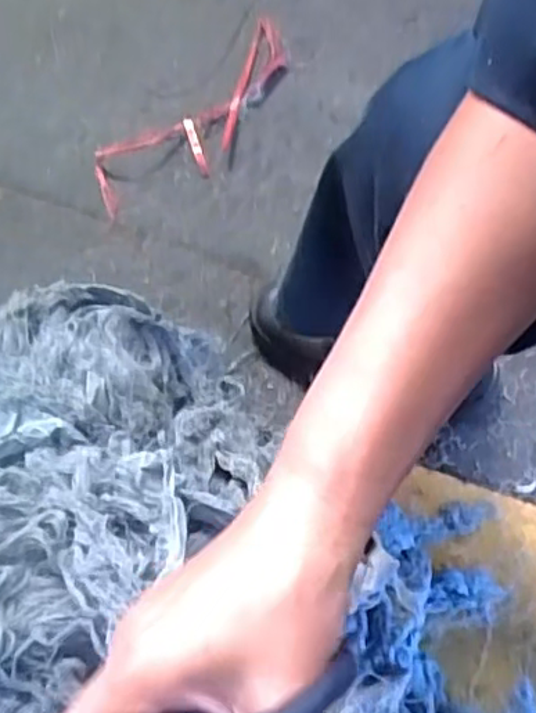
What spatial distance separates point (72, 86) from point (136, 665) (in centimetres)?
89.2

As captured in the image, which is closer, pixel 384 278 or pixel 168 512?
pixel 384 278

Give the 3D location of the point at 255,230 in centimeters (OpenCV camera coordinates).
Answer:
(-1.4, -14.8, 89.8)

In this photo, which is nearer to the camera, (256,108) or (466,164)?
(466,164)

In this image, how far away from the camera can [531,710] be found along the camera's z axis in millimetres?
627

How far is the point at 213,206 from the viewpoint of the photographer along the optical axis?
0.912m

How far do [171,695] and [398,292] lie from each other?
16.1cm

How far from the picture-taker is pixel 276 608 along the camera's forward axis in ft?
0.881

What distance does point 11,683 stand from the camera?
0.528 metres

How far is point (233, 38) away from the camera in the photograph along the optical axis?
100.2 cm

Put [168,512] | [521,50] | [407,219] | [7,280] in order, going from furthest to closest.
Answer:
[7,280], [168,512], [407,219], [521,50]

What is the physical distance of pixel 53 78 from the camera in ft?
3.315

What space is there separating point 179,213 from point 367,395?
675 millimetres

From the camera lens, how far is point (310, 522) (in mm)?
276

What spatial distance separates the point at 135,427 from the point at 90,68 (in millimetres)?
580

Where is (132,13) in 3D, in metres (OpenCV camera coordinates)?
(-0.180, -0.457, 1.012)

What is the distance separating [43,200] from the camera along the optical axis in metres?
0.945

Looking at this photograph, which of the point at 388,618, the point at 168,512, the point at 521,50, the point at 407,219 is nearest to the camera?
the point at 521,50

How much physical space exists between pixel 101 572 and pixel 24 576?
0.275 ft

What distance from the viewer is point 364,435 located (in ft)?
0.924

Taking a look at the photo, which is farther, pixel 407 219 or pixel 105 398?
pixel 105 398

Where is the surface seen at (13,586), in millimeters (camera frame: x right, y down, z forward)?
(-170, 153, 534)

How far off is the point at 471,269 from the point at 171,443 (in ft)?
1.331
